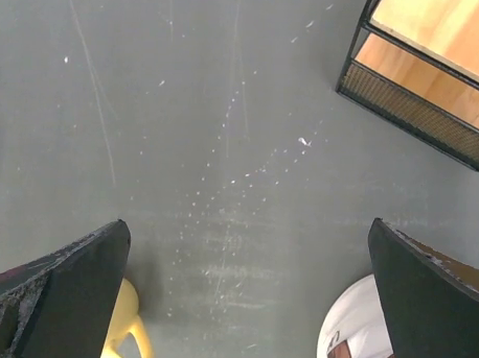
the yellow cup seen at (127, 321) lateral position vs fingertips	left: 113 mm
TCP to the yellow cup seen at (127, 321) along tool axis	52 mm
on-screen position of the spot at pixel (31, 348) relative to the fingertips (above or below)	below
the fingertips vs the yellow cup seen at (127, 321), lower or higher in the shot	higher
